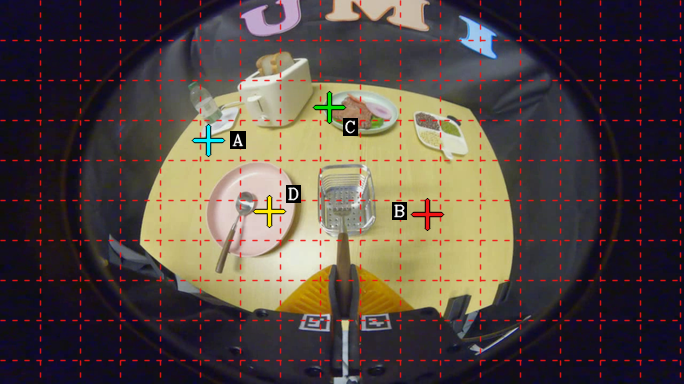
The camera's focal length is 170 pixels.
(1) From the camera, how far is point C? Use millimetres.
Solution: 425 mm.
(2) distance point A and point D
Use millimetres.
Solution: 396 mm.
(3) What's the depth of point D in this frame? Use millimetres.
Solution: 324 mm.
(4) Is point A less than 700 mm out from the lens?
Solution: Yep.
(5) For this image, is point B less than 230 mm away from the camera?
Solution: Nope.
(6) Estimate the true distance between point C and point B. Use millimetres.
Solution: 406 mm.
